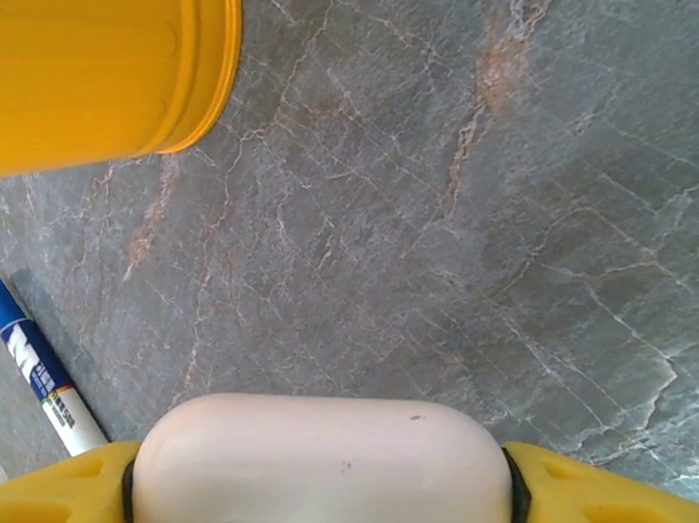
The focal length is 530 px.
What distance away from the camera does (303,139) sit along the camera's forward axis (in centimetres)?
15.4

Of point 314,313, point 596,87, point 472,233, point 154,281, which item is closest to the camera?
point 596,87

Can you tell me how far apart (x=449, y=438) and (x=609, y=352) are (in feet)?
0.206

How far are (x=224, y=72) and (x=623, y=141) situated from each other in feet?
0.363

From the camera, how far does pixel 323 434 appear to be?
3.02 inches

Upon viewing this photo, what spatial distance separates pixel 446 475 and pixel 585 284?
6.5cm

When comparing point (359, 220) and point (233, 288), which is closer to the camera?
point (359, 220)

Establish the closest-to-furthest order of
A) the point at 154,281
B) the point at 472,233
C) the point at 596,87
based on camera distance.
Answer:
the point at 596,87 < the point at 472,233 < the point at 154,281

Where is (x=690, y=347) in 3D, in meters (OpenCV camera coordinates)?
(0.071, 0.018, 0.112)

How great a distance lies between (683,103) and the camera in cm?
10.1

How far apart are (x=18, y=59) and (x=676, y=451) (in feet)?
0.553

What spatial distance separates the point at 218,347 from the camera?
0.207 meters

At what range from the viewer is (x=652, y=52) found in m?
0.101

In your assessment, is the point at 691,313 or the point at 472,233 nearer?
the point at 691,313

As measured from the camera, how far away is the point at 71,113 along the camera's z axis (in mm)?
128

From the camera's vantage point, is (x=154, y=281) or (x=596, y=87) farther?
(x=154, y=281)

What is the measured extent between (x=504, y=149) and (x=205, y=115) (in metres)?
0.095

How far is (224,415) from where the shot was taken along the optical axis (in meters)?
0.080

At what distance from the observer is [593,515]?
0.225ft

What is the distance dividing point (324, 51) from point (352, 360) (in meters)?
0.092

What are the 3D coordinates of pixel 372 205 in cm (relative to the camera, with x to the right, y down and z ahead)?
(0.6, -1.6, 14.6)

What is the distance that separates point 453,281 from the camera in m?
0.139

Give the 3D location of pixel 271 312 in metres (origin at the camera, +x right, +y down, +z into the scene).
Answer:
(-0.028, 0.018, 0.183)
